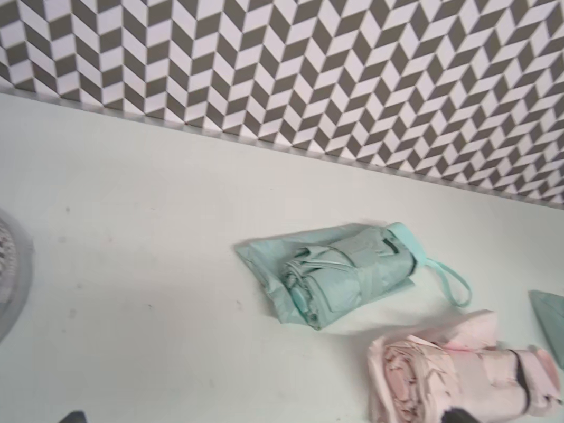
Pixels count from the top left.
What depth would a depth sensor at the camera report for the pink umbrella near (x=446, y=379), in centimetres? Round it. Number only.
29

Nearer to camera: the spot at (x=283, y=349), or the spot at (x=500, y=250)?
spot at (x=283, y=349)

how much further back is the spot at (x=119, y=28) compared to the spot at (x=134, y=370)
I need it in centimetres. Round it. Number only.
12

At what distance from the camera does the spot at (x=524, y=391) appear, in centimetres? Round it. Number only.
33

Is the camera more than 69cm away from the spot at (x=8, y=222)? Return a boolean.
False

